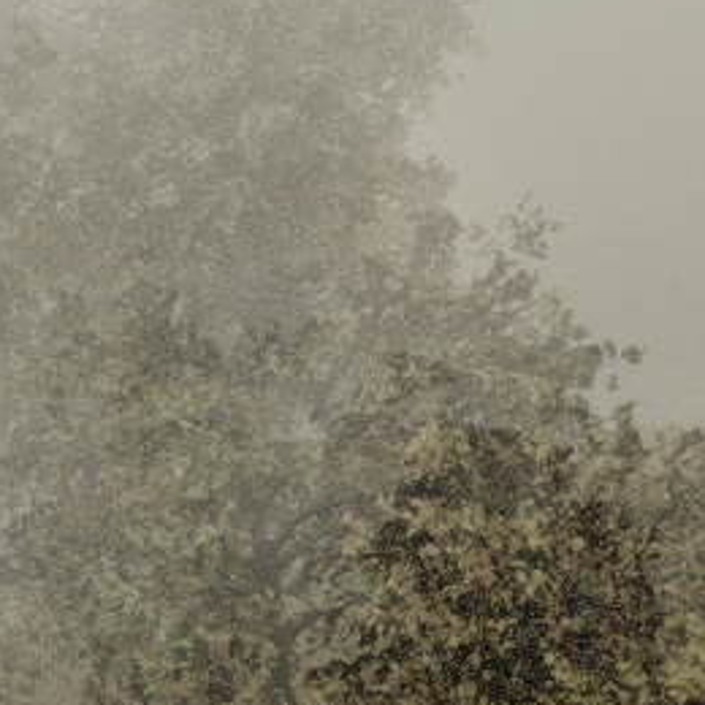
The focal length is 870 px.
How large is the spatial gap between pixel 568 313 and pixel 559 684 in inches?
329

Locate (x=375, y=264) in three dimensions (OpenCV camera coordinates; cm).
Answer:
(27, -152, 1400)

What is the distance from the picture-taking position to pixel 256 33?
13.2 m

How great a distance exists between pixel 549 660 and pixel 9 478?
9876 millimetres

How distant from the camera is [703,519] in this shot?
14.0 m

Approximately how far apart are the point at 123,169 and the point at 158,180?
0.92 meters

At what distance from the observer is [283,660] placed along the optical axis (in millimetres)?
14979

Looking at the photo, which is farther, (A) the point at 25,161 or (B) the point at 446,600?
(A) the point at 25,161

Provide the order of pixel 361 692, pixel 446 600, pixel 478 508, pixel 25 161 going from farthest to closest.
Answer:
pixel 25 161, pixel 478 508, pixel 361 692, pixel 446 600

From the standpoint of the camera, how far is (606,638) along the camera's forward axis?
844 cm

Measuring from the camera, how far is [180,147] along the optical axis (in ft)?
38.5

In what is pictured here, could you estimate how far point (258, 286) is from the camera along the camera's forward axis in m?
16.8

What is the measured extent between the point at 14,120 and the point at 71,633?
10.5 meters

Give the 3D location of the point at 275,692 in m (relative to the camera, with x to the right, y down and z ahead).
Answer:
(-1.24, 4.69, 13.16)

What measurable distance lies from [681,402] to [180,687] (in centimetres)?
3322

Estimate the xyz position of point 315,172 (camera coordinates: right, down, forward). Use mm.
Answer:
(-653, -2950, 13573)

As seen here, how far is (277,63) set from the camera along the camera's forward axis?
1443 centimetres

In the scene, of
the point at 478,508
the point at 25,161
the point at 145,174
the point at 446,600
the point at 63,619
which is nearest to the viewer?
the point at 446,600

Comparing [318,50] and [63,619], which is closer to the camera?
[318,50]

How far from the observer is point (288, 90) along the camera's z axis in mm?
12966

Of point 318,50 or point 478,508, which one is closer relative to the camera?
point 478,508

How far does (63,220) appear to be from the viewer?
41.1 ft
